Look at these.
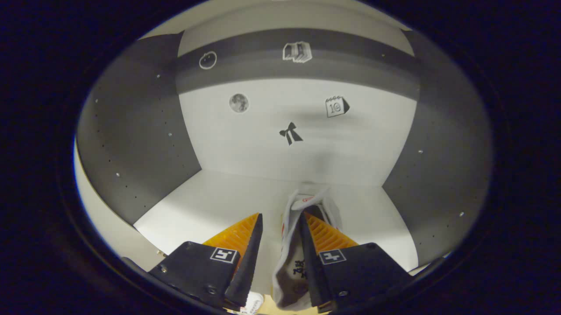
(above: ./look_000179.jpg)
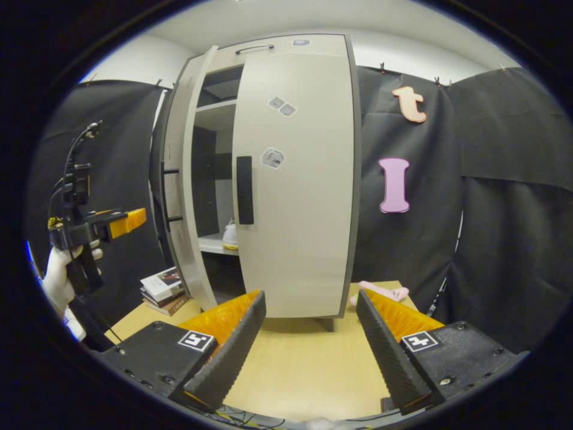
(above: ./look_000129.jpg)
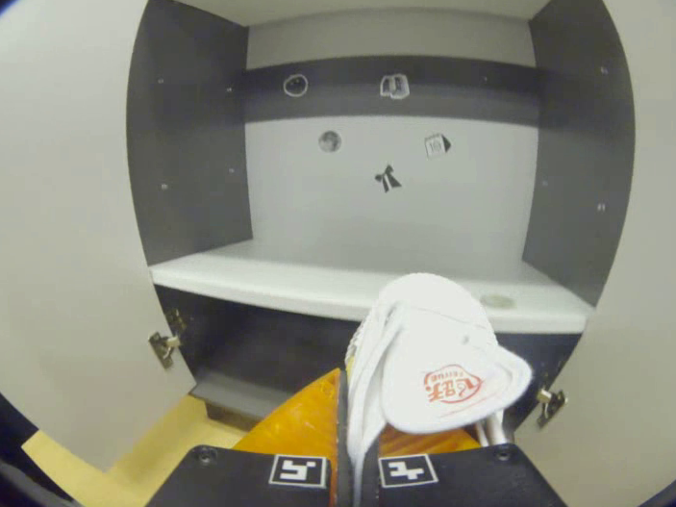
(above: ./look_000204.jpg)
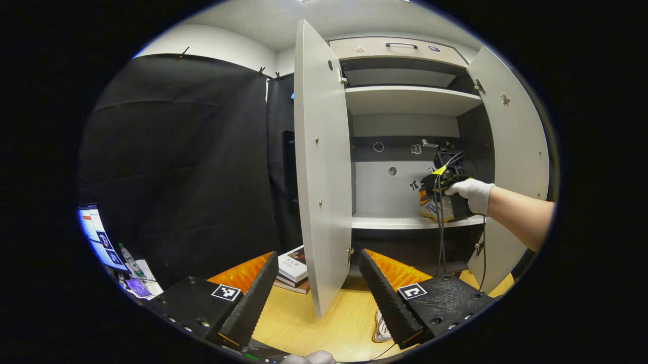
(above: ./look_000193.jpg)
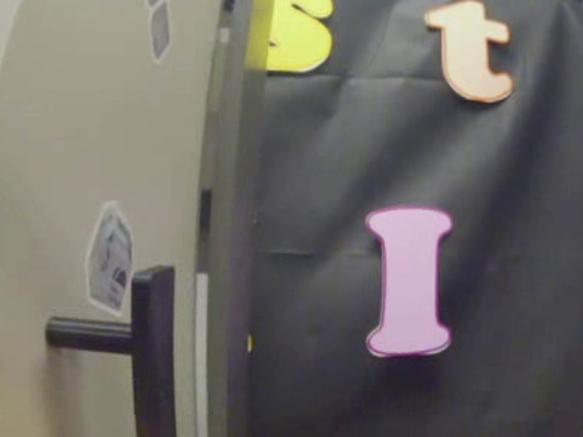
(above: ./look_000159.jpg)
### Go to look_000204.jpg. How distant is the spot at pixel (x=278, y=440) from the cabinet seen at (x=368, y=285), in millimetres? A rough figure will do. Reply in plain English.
I get 244mm.

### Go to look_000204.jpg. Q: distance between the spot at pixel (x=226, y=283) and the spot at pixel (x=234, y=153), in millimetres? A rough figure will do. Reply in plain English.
It comes to 293mm.

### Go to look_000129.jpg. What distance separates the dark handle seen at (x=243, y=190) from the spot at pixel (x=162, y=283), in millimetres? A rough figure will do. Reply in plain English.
Close to 627mm.

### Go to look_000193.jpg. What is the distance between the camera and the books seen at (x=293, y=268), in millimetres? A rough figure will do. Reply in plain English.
Looks like 532mm.

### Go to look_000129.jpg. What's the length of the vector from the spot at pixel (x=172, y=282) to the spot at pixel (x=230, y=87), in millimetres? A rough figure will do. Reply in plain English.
872mm or so.

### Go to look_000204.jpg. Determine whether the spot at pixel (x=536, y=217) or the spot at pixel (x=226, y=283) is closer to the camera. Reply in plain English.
It looks like the spot at pixel (x=226, y=283) is nearer.

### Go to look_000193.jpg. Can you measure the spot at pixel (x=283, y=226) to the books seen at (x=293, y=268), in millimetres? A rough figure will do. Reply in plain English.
The distance is about 542mm.

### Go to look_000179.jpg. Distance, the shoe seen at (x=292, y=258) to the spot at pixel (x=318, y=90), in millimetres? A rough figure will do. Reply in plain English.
It comes to 281mm.

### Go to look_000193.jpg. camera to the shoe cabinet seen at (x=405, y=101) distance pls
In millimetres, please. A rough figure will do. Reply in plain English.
About 426mm.

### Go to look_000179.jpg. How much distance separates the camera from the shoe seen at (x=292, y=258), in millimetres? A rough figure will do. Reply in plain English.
Depth: 141mm.

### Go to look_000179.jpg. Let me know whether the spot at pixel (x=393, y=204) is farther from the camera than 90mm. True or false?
true

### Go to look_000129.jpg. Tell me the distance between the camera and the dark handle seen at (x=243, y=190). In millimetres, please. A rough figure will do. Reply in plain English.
Looks like 351mm.

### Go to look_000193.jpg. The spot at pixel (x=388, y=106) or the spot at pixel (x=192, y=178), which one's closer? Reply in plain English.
Going with the spot at pixel (x=388, y=106).

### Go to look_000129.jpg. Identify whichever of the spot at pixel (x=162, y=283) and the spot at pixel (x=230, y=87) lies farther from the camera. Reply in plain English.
I think the spot at pixel (x=162, y=283).

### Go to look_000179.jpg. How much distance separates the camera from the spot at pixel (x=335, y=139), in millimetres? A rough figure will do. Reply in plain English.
Somewhere near 241mm.

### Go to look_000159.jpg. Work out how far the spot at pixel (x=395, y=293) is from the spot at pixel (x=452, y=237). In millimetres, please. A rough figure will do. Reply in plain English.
My estimate is 160mm.

